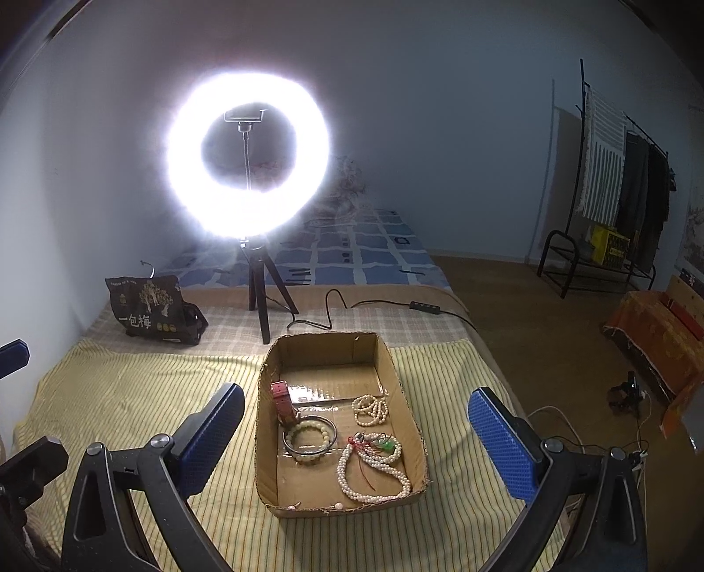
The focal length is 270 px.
Depth reading at the point at column 174, row 277?
a: 40 cm
b: 21 cm
c: 78 cm
a

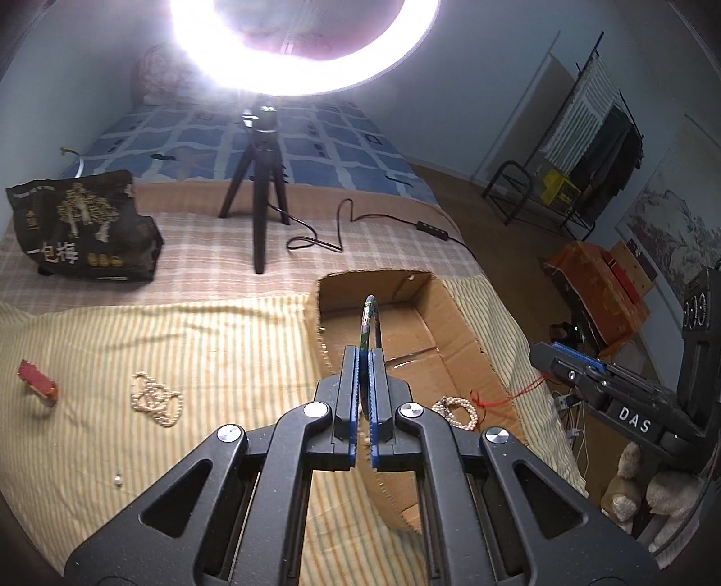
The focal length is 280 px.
Depth reading at the point at column 451, row 273?
a: 99 cm
b: 203 cm
c: 48 cm
c

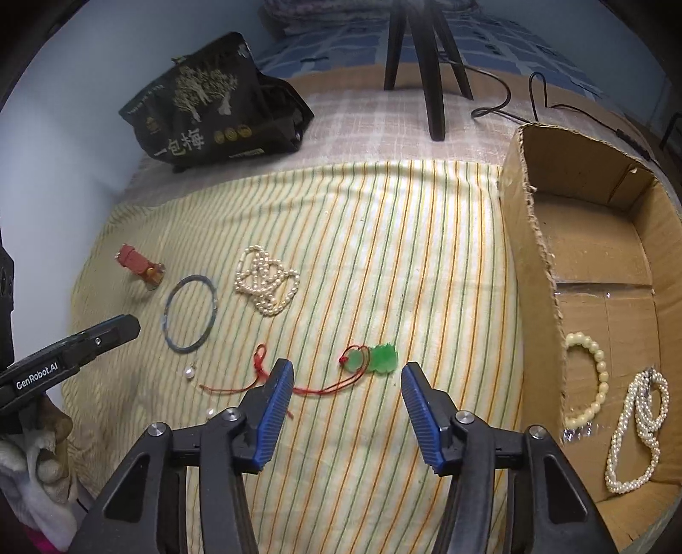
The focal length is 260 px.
Depth reading at the point at column 377, row 498?
a: 8 cm
b: 12 cm
b

